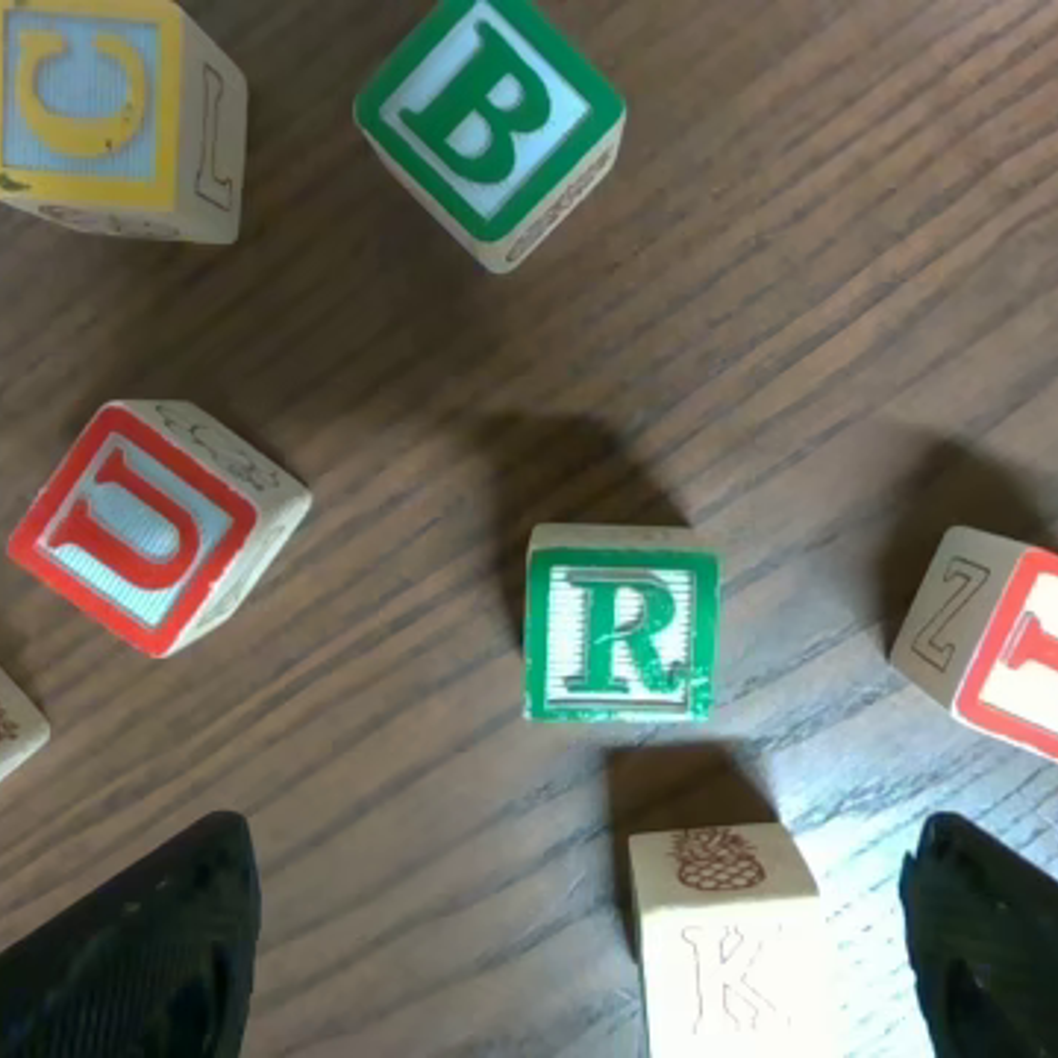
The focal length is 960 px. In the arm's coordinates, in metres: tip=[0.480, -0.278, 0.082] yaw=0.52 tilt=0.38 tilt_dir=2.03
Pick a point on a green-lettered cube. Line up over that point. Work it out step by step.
Green-lettered cube: pixel (621, 583)
Spot straight below the gripper: (559, 718)
Gap right in the picture ~ 0.010 m
Gap up in the picture ~ 0.022 m
Picture right, in the arm's axes = (cos(yaw), sin(yaw)) = (cos(0.52), sin(0.52)) = (0.868, 0.497)
Picture up, in the arm's axes = (-sin(yaw), cos(yaw)) = (-0.497, 0.868)
Move = gap right * picture right + gap up * picture up = 0.010 * (0.868, 0.497) + 0.022 * (-0.497, 0.868) = (-0.002, 0.024) m
New position = tip + move = (0.480, -0.278) + (-0.002, 0.024) = (0.478, -0.254) m
Distance to move = sqrt((-0.002)**2 + 0.024**2) = 0.024 m
Lined up before moving (within 0.02 m)? 0.024 >= 0.02, so no
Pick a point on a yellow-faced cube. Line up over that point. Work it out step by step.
Yellow-faced cube: pixel (107, 83)
Spot straight below the gripper: (559, 718)
Gap right in the picture ~ -0.066 m
Gap up in the picture ~ 0.094 m
Picture right, in the arm's axes = (cos(yaw), sin(yaw)) = (cos(0.52), sin(0.52)) = (0.868, 0.497)
Picture up, in the arm's axes = (-sin(yaw), cos(yaw)) = (-0.497, 0.868)
Move = gap right * picture right + gap up * picture up = -0.066 * (0.868, 0.497) + 0.094 * (-0.497, 0.868) = (-0.104, 0.049) m
New position = tip + move = (0.480, -0.278) + (-0.104, 0.049) = (0.376, -0.229) m
Distance to move = sqrt((-0.104)**2 + 0.049**2) = 0.115 m
Lined up before moving (within 0.02 m)? 0.115 >= 0.02, so no
